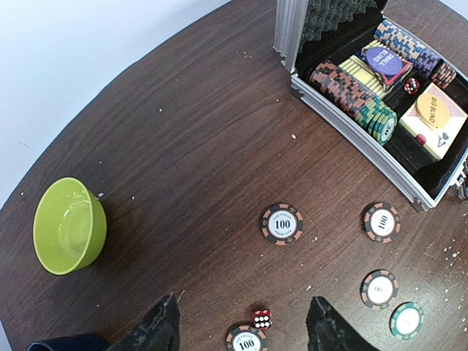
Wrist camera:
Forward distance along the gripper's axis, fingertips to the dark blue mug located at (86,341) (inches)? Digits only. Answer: 1.8
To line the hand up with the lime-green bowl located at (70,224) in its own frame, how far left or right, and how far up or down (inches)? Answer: 8.9 to the left, then 2.9 down
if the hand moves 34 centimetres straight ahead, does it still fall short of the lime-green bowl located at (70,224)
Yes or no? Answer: no
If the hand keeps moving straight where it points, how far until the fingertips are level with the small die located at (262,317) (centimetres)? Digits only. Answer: 6.9
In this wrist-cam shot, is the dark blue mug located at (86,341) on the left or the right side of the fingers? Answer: left
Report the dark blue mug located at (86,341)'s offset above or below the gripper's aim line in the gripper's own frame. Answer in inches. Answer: 6.3 down
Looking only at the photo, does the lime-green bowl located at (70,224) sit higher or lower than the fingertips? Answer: higher
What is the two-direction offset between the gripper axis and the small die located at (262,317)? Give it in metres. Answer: 0.018 to the right, then 0.107 down
